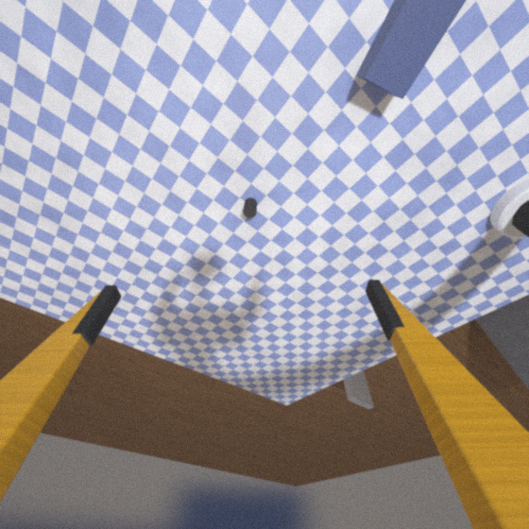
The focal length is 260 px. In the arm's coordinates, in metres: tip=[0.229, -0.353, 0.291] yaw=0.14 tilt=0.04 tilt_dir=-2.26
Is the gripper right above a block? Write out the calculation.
Block: at (406, 42)
Going straight down, the gripper lands at: (260, 136)
Offset right in the picture ~ 0.135 m
Offset up in the picture ~ 0.084 m
Picture right, in the arm's axes = (cos(yaw), sin(yaw)) = (cos(0.14), sin(0.14)) = (0.990, 0.140)
Picture up, in the arm's axes = (-sin(yaw), cos(yaw)) = (-0.140, 0.990)
Move = offset right * picture right + offset up * picture up = 0.135 * (0.990, 0.140) + 0.084 * (-0.140, 0.990) = (0.122, 0.102) m
Target = tip + move = (0.229, -0.353) + (0.122, 0.102) = (0.351, -0.251) m
Length of the move = sqrt(0.122**2 + 0.102**2) = 0.159 m
Lined up (within 0.02 m)? 0.159 >= 0.02, so no
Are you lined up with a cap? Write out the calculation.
Cap: at (249, 208)
Going straight down, the gripper lands at: (260, 136)
Offset right in the picture ~ -0.016 m
Offset up in the picture ~ -0.084 m
Picture right, in the arm's axes = (cos(yaw), sin(yaw)) = (cos(0.14), sin(0.14)) = (0.990, 0.140)
Picture up, in the arm's axes = (-sin(yaw), cos(yaw)) = (-0.140, 0.990)
Move = offset right * picture right + offset up * picture up = -0.016 * (0.990, 0.140) + (-0.084) * (-0.140, 0.990) = (-0.004, -0.085) m
Target = tip + move = (0.229, -0.353) + (-0.004, -0.085) = (0.225, -0.438) m
Length of the move = sqrt((-0.004)**2 + (-0.085)**2) = 0.085 m
Lined up (within 0.02 m)? 0.085 >= 0.02, so no
